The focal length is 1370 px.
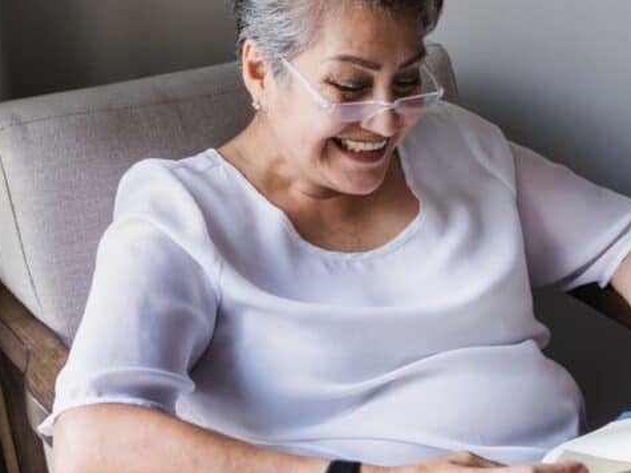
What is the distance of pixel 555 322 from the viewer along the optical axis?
2.25 meters

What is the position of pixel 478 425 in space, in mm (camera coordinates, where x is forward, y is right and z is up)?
(1624, 195, -226)

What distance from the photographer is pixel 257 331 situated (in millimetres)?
1575

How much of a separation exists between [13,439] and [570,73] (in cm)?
98

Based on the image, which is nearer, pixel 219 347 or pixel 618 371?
pixel 219 347

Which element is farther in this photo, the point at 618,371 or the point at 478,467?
the point at 618,371

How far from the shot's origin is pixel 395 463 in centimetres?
159

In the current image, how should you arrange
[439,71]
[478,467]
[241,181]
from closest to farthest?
1. [478,467]
2. [241,181]
3. [439,71]

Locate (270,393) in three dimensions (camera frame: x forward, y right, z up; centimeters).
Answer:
(159, -5, -18)

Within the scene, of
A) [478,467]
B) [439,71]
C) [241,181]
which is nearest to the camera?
[478,467]

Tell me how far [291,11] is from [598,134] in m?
0.78

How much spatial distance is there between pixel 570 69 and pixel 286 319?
2.50 feet

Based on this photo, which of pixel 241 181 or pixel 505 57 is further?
pixel 505 57

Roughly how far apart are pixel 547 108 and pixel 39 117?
794mm

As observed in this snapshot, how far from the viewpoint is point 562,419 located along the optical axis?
170 centimetres

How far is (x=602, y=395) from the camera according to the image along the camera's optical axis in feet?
7.52

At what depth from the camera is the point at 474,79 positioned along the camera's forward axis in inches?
83.5

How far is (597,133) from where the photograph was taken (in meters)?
2.14

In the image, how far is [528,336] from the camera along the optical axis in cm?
176

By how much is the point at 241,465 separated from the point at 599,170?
100cm

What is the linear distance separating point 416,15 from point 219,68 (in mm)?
473

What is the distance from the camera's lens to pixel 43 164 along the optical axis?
1767mm

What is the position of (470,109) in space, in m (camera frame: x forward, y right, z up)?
(2.15, 0.24, 0.20)
